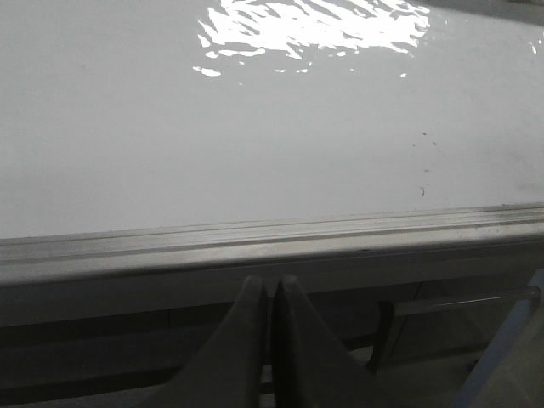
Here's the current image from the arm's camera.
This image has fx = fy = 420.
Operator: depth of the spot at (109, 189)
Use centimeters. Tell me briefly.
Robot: Close to 19.3 cm.
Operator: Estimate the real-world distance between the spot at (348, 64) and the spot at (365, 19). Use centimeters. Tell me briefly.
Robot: 2.9 cm or so.
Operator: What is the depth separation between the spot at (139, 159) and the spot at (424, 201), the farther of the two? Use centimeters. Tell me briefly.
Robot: Estimated 3.2 cm.
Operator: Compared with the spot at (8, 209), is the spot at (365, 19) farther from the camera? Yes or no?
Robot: Yes.
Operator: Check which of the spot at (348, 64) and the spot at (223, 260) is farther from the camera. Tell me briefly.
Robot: The more distant is the spot at (348, 64).
